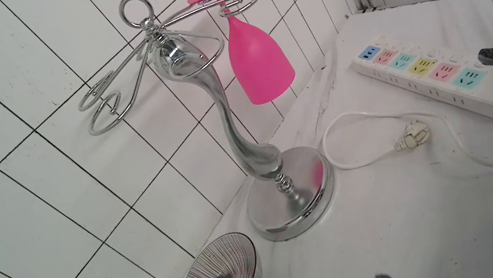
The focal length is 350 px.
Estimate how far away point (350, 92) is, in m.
0.641
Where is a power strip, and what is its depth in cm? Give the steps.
Pixel: (444, 73)
Endpoints: (434, 99), (450, 50)
Size in pixels = sqrt((450 - 434)^2 + (99 - 50)^2) = 52 px
Physical size: about 7.9 cm
Depth = focal length * physical size / size in pixels = 350 * 7.9 / 52 = 53.2 cm
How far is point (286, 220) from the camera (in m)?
0.487
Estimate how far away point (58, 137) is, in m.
0.434
